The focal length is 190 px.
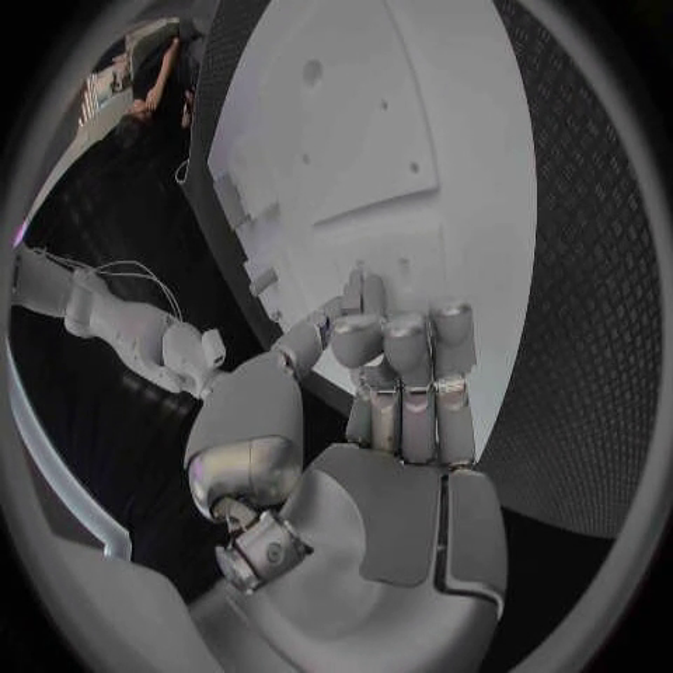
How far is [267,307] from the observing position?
330 millimetres

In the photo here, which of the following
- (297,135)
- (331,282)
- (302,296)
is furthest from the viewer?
(302,296)

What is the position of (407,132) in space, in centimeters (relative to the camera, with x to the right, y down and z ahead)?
(3.4, -8.3, 7.1)

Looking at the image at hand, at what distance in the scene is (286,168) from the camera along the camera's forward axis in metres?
0.142

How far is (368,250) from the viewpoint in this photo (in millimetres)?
129

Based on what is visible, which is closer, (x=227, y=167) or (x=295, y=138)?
(x=295, y=138)

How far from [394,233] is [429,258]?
2.5cm

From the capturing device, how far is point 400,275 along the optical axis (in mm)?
123

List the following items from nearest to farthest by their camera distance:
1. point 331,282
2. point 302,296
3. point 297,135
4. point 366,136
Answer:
point 366,136 < point 297,135 < point 331,282 < point 302,296

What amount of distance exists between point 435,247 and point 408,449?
88 millimetres

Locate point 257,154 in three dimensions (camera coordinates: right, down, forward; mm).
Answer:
(-81, -144, 145)

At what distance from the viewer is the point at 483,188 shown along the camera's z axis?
6.8 centimetres

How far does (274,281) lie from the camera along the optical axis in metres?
0.237

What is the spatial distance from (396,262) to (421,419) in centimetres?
8.0

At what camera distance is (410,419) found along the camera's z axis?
0.083 metres

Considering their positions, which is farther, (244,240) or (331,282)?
(244,240)

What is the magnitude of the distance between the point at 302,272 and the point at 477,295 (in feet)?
0.578

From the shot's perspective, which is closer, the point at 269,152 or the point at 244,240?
the point at 269,152

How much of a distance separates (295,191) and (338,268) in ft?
0.235

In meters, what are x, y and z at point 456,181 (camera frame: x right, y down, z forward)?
(0.061, -0.064, 0.075)

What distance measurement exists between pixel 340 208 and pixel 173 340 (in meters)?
0.337

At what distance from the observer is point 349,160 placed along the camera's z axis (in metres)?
0.099

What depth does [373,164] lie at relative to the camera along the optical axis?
0.092 m
